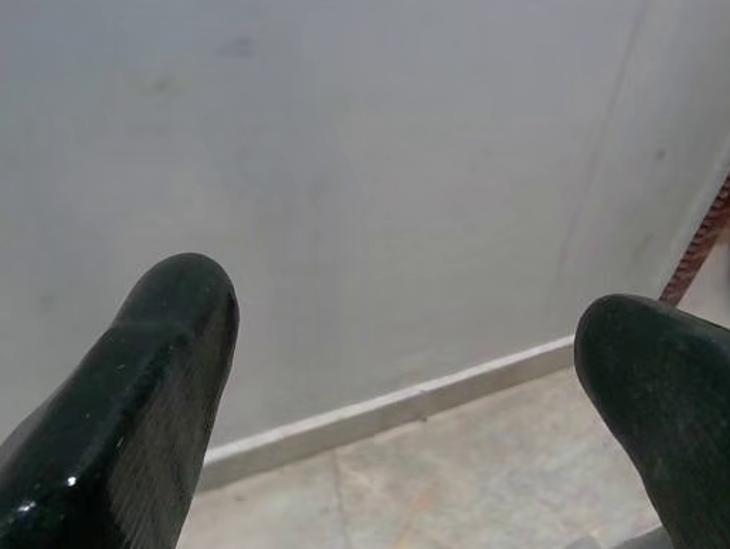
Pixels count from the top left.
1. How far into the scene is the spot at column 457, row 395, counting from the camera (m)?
about 1.040 m
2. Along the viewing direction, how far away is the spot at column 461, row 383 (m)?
about 1.021 m
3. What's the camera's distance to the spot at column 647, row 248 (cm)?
about 99.2 cm
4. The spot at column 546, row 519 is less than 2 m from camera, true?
yes
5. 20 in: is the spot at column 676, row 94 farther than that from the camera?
yes
